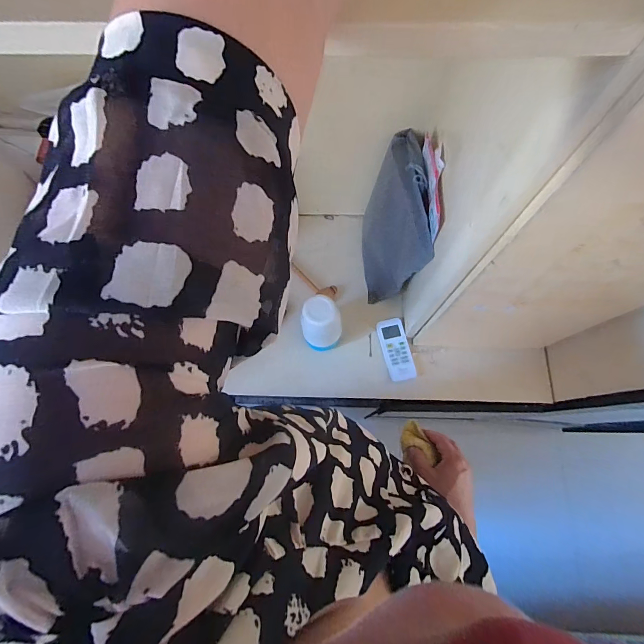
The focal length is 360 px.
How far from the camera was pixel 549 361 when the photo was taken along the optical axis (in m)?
0.759

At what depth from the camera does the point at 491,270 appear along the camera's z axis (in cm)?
41.2

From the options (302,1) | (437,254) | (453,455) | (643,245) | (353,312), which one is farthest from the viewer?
(353,312)

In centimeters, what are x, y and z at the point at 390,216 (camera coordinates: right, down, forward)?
(12.6, -19.4, 66.1)

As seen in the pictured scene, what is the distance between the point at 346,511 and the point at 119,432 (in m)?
0.159

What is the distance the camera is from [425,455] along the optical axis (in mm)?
496

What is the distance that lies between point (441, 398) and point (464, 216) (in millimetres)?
439

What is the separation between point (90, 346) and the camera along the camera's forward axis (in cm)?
10.1

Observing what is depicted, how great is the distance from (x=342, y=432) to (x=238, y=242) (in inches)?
7.93

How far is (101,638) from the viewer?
0.313ft

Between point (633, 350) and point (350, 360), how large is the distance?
482 millimetres

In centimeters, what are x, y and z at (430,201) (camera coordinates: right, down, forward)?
(17.5, -19.6, 58.3)

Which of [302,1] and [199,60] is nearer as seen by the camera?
[199,60]

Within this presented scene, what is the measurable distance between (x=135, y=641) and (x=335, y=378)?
0.687 metres

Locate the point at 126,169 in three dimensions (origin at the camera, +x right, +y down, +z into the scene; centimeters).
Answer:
(-5.8, -4.5, 10.7)

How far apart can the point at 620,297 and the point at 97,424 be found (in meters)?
0.637

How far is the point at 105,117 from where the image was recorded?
0.105 metres

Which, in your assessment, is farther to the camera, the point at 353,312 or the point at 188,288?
the point at 353,312

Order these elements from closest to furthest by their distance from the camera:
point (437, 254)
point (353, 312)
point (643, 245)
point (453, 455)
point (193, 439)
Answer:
point (193, 439) < point (643, 245) < point (453, 455) < point (437, 254) < point (353, 312)

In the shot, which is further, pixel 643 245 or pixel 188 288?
pixel 643 245

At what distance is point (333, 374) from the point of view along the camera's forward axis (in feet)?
2.573

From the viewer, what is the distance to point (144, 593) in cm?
9.5

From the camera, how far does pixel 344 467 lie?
24.2 centimetres
